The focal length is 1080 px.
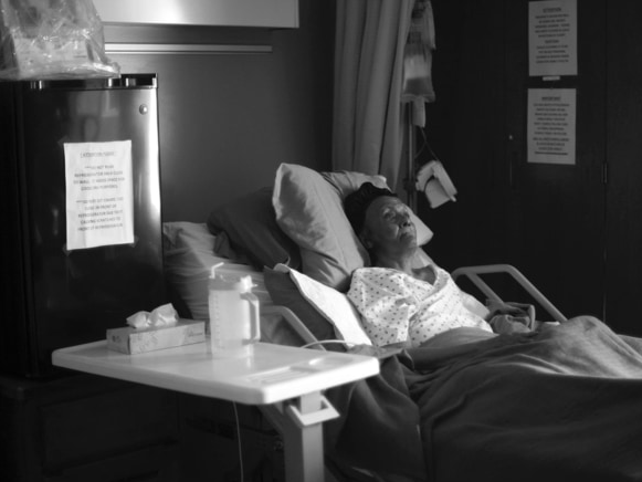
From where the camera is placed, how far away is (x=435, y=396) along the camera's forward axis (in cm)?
266

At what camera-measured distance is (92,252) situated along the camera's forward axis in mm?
2726

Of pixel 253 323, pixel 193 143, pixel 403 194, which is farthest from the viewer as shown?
pixel 403 194

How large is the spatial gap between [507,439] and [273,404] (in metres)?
0.57

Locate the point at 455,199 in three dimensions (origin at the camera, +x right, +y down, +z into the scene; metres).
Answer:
(0.56, -0.17, 4.51)

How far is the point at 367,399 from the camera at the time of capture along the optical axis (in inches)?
103

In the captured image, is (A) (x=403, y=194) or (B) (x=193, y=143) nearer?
(B) (x=193, y=143)

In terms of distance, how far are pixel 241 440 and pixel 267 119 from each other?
50.0 inches

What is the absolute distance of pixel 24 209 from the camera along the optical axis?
2618mm

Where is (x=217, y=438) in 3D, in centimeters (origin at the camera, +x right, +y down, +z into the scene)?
(-34, 65, 358)

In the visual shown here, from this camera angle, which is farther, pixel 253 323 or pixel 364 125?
pixel 364 125

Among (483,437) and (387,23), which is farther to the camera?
(387,23)

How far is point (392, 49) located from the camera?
155 inches

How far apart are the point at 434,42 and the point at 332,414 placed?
2427 mm

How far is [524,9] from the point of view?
420 centimetres

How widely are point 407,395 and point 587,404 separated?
0.46m

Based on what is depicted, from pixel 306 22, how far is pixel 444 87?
0.74 metres

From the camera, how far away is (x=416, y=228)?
3.65m

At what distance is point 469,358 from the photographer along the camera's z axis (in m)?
2.79

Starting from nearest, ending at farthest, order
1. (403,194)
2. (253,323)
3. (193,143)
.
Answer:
1. (253,323)
2. (193,143)
3. (403,194)

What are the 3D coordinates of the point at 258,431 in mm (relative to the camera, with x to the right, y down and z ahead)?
(-179, 543, 3093)

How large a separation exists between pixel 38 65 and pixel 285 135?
1.39 m

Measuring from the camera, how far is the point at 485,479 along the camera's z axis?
2440 mm
